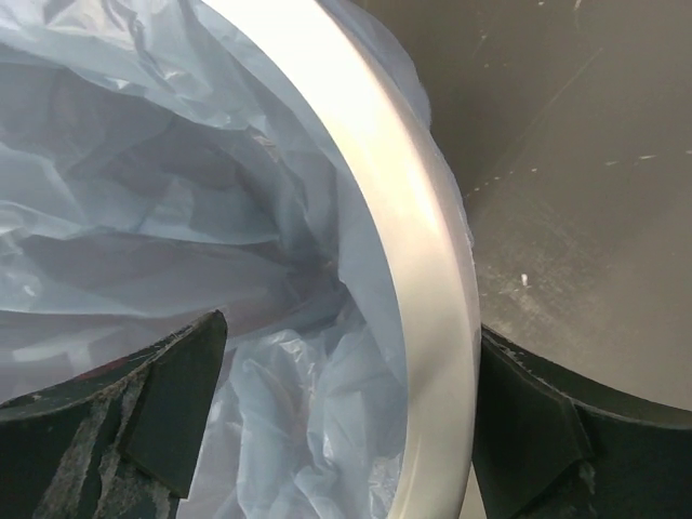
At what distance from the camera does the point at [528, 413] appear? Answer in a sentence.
The camera sees the point at [528, 413] at a depth of 8.8 centimetres.
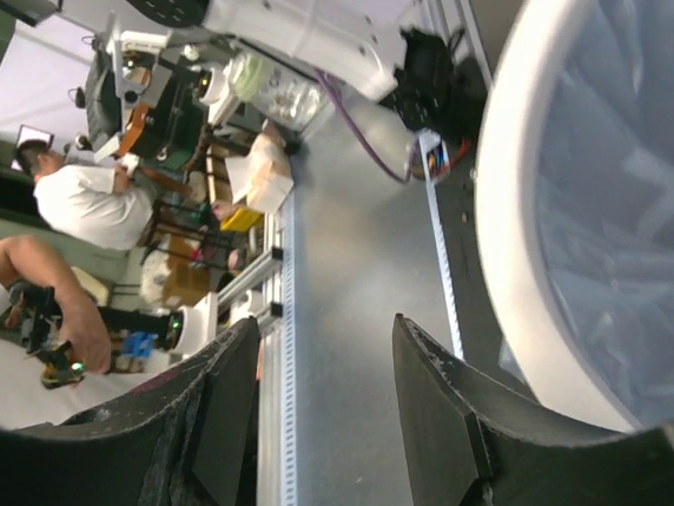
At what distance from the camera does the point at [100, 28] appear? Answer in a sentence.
The camera sees the point at [100, 28] at a depth of 77.4 centimetres.
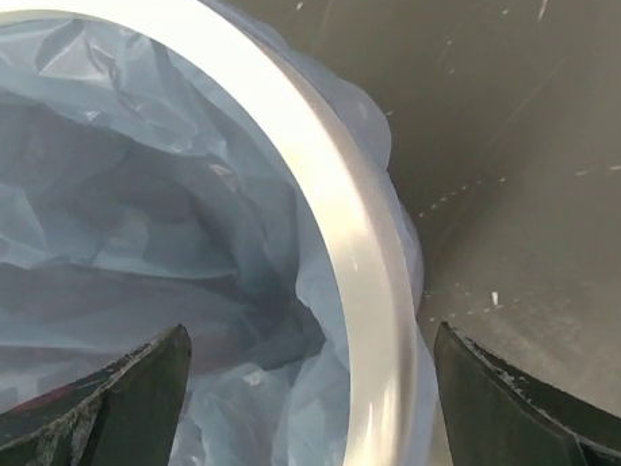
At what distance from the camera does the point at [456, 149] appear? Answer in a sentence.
The camera sees the point at [456, 149] at a depth of 39.3 centimetres.
